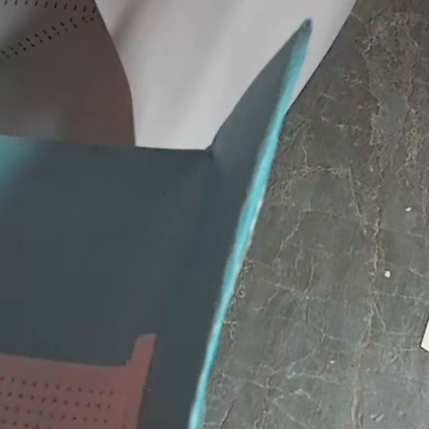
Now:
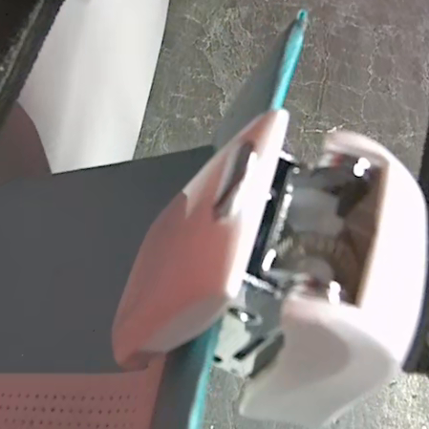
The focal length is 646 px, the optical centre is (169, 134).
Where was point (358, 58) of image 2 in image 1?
out of view
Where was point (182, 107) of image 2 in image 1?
[329, 110]
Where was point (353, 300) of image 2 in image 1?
moved
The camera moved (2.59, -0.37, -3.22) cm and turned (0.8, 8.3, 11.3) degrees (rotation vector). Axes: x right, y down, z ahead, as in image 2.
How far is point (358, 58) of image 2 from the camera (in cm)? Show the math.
Match in image 1: out of view, so can't triangulate
Depth by eye ≈ 45.5 cm
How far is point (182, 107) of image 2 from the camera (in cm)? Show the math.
Match in image 1: (329, 110)
Lens distortion: small
With the camera's turn undone = (329, 110) rotated by (-0.8, -8.3, -11.3) degrees = (226, 98)
Parallax in x = 226 - 182 = 44 px
Pixels from centre = 226 - 169 = 57 px
Depth = (focal length * move right - pixels from centre * move ahead) / parallax = (646 * 2.59 - 57 * (-3.22)) / 44 = (1673.14 - (-183.54)) / 44 = 1856.68 / 44 = 42.2 cm
